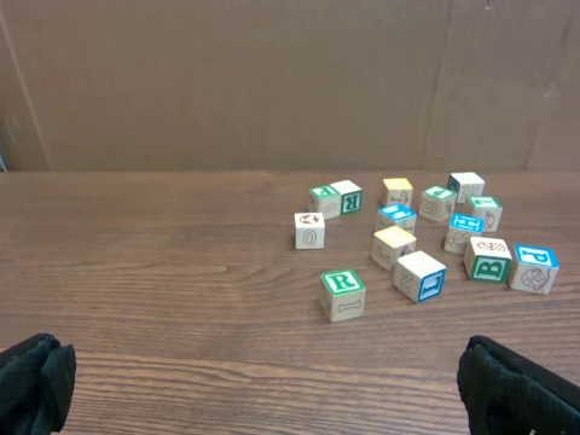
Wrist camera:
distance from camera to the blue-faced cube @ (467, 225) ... 0.394 m
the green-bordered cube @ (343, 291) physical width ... 0.040 m
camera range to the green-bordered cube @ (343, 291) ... 0.318 m
